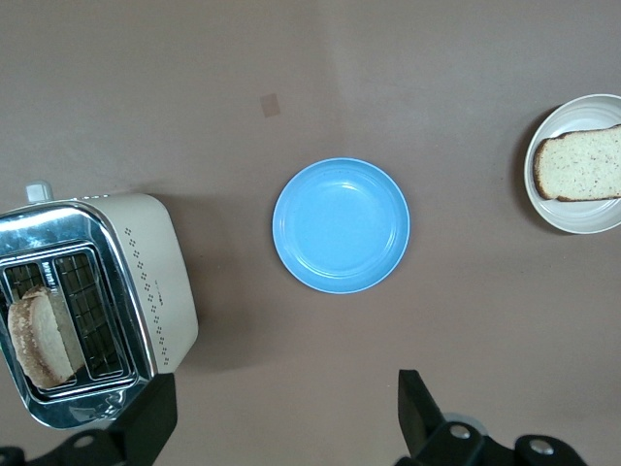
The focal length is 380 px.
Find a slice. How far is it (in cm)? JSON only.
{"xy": [578, 162], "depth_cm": 54.4}
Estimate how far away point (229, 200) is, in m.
0.559
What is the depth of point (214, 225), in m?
0.564
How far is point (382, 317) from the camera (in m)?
0.594
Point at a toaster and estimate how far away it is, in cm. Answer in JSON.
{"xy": [104, 252], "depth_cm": 38.5}
